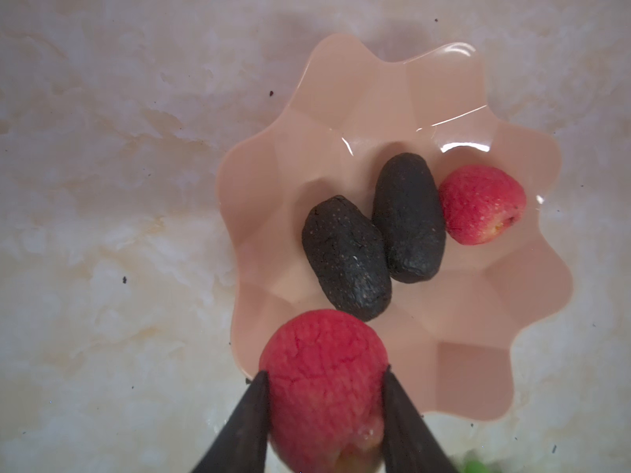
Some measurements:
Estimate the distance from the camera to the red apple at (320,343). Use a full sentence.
The red apple at (320,343) has a depth from the camera of 0.095 metres.
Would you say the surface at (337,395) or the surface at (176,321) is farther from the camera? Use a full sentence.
Between the surface at (337,395) and the surface at (176,321), the one lying at greater depth is the surface at (176,321).
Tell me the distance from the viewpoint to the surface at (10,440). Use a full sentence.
In this image, the depth of the surface at (10,440) is roughly 0.182 metres.
